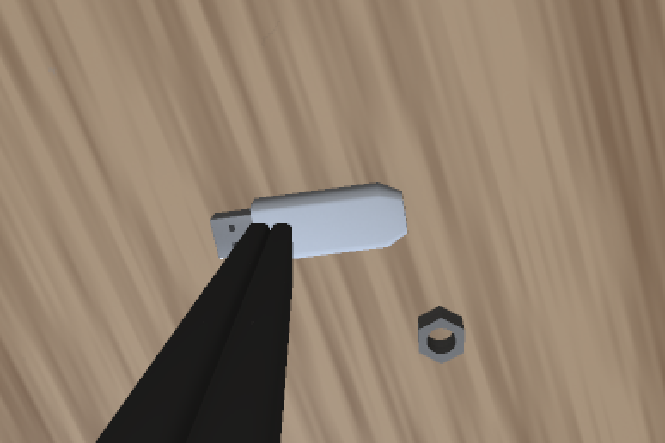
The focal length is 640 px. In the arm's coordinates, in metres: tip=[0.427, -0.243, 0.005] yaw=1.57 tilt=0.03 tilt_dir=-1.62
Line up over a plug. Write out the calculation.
Plug: at (322, 220)
Going straight down, the gripper lands at: (286, 214)
Gap right in the image ~ 0.010 m
Gap up in the image ~ -0.001 m
Image right, in the arm's axes = (cos(yaw), sin(yaw)) = (cos(1.57), sin(1.57)) = (0.001, 1.000)
Image up, in the arm's axes = (-sin(yaw), cos(yaw)) = (-1.000, 0.001)
Move = gap right * image right + gap up * image up = 0.010 * (0.001, 1.000) + (-0.001) * (-1.000, 0.001) = (0.001, 0.010) m
Goal = tip + move = (0.427, -0.243) + (0.001, 0.010) = (0.428, -0.233) m
Distance to move = sqrt(0.001**2 + 0.010**2) = 0.010 m
Lined up before the move (within 0.02 m)? 0.010 < 0.02, so yes
